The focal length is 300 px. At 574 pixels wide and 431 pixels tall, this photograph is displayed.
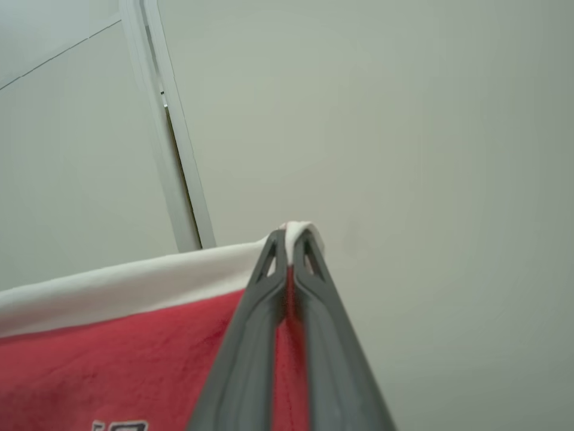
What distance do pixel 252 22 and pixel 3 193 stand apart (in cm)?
68.2

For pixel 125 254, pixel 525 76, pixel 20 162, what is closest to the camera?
pixel 525 76

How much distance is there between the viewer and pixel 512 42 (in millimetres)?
436

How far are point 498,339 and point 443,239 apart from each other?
17.1 cm

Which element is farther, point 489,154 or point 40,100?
point 40,100

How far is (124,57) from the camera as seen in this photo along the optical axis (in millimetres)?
581

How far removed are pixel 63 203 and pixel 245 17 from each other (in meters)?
0.54

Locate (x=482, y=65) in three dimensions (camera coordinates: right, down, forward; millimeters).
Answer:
(298, -228, 445)

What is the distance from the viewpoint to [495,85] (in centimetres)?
44.2

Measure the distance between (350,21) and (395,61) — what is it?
101 millimetres

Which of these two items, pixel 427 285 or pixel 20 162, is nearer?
pixel 427 285

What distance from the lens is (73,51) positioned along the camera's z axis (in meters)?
0.60

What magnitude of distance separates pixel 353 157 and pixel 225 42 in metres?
0.31

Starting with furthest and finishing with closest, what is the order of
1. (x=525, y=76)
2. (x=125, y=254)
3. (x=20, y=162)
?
(x=20, y=162), (x=125, y=254), (x=525, y=76)

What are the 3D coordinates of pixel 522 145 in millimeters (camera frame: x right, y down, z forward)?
(349, -104, 437)

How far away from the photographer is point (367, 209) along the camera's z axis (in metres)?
0.49

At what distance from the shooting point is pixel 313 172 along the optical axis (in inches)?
19.88

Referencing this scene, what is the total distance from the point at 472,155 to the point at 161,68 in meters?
0.56

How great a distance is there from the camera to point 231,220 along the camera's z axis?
53.9cm

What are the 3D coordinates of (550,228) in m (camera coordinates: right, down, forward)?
(0.388, 0.020, 0.432)

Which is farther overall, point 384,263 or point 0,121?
point 0,121

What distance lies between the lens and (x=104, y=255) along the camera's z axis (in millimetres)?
603

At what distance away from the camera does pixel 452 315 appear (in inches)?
18.17
